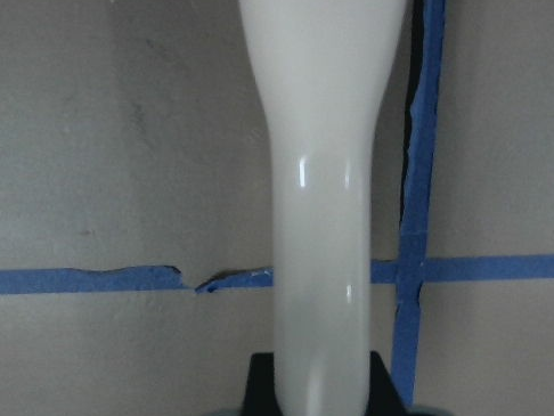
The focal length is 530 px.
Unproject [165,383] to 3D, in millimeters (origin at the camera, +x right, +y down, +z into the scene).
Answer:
(-44, 70, 212)

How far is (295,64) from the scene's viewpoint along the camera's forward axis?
117 millimetres

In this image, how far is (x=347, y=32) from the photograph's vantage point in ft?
0.379

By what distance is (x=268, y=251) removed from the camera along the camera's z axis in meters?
0.191

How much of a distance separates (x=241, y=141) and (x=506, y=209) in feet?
0.318

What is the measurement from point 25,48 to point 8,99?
0.70 inches

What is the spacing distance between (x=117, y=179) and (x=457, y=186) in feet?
0.384

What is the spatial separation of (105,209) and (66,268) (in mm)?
28

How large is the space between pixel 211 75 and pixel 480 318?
0.136 meters

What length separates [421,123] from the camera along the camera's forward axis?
17.3cm

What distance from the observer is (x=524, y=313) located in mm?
203

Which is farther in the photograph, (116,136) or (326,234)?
(116,136)

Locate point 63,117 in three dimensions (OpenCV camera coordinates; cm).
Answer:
(-7.0, -2.9, 17.1)

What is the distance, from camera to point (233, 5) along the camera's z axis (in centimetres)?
15.9

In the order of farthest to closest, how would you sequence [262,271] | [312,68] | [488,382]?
[488,382] > [262,271] > [312,68]

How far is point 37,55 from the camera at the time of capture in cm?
16.3

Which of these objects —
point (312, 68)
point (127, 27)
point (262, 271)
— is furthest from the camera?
point (262, 271)

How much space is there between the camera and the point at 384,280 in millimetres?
196

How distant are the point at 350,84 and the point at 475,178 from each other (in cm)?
8.5

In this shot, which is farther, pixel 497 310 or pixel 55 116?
pixel 497 310

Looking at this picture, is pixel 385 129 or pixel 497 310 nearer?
pixel 385 129

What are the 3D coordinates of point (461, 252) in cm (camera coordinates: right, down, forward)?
(6.7, 1.6, 19.3)

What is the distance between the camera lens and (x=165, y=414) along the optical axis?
0.218m
